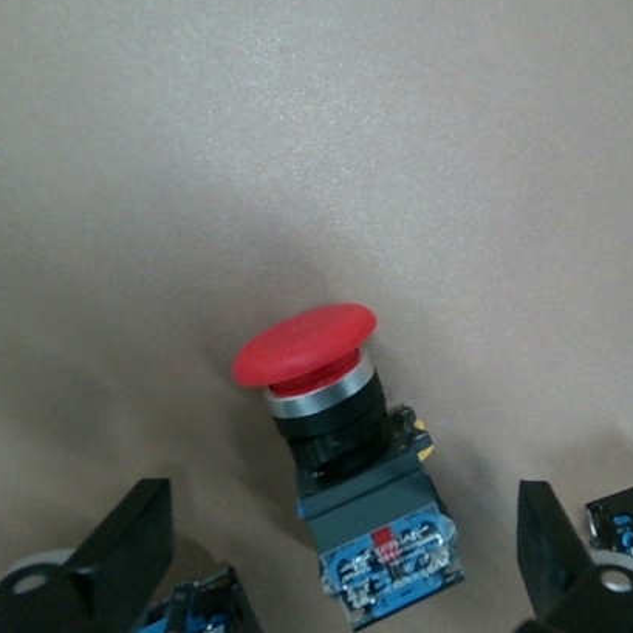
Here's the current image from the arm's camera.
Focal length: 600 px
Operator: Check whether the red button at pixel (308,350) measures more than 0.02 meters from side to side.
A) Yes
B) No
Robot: A) Yes
